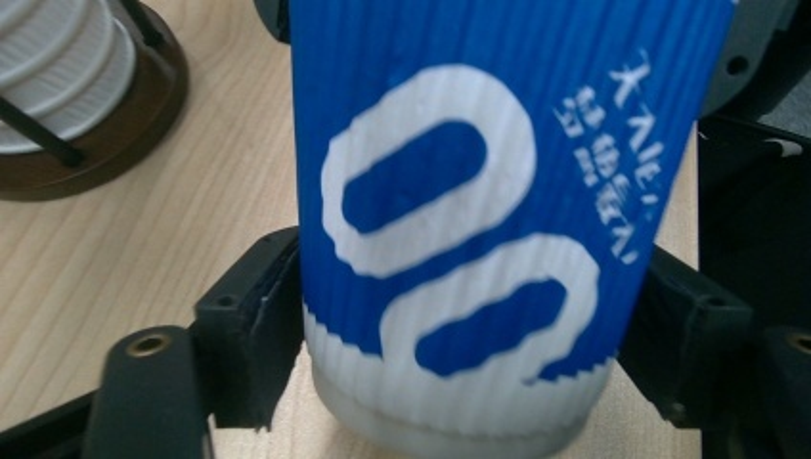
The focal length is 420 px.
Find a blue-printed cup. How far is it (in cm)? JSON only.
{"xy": [496, 113], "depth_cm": 4.8}
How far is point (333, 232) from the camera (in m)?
0.059
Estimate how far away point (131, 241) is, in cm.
15.9
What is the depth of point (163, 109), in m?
0.172
